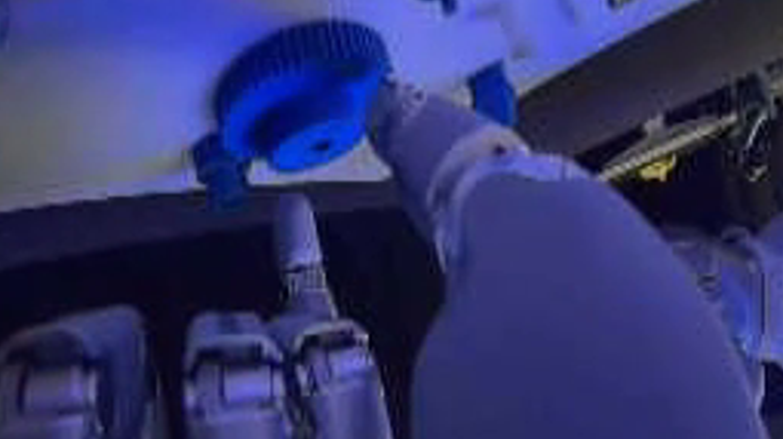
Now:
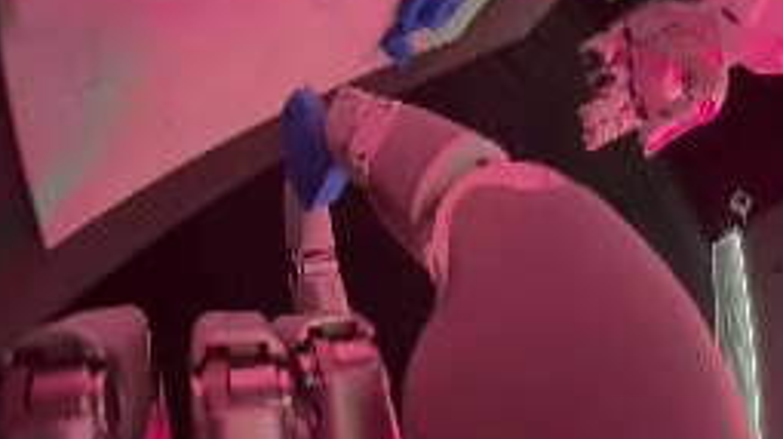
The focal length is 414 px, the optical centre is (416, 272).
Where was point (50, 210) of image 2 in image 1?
out of view
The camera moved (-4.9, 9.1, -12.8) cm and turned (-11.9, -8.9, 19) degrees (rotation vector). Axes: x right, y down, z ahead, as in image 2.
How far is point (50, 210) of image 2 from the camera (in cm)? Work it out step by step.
Match in image 1: out of view, so can't triangulate
Depth by eye: about 13.0 cm
